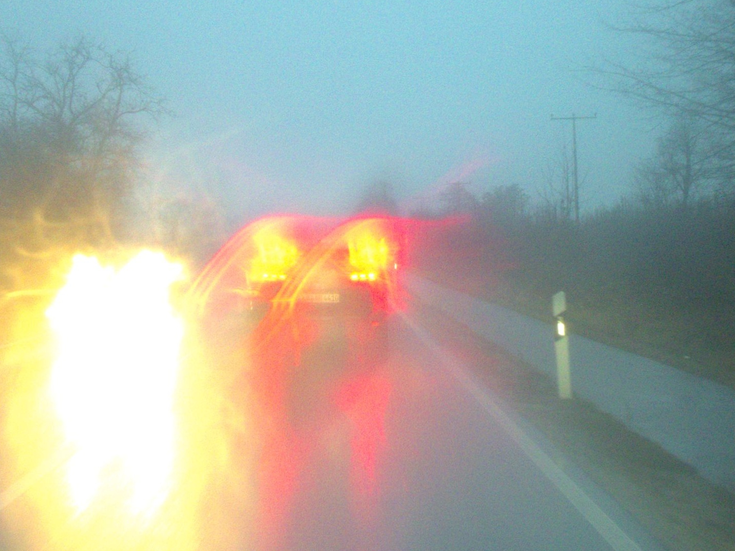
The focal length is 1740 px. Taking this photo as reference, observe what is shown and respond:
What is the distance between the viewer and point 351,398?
2090 centimetres

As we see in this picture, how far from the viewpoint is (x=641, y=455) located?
13035 mm

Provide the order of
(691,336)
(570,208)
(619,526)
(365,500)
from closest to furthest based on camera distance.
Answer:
1. (619,526)
2. (365,500)
3. (691,336)
4. (570,208)

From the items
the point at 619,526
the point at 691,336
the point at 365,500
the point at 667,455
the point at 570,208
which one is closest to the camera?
the point at 619,526

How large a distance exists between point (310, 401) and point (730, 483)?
9.27 metres

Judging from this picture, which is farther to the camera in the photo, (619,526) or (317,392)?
(317,392)

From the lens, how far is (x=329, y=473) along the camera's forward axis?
2084cm

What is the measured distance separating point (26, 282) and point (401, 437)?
30.0 m

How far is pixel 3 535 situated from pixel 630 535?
3.34m

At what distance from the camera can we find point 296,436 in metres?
20.9

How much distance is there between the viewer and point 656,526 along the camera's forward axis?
966cm

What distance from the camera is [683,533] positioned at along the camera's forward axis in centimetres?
961

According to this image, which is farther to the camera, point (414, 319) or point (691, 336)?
point (691, 336)

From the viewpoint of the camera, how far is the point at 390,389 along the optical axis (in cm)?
2096

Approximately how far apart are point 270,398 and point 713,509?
10491 mm

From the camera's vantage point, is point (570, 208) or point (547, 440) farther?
point (570, 208)

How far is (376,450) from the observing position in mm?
20748

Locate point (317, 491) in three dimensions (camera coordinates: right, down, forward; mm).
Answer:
(-597, 2554, 20768)

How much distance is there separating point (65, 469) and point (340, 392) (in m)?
9.37

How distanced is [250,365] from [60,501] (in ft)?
34.4

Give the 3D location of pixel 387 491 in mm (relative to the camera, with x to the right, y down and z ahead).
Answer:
(236, 2565, 20897)

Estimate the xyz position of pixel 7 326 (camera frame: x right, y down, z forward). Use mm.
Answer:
(-9547, 1362, 46234)

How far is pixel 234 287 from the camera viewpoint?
20943 mm
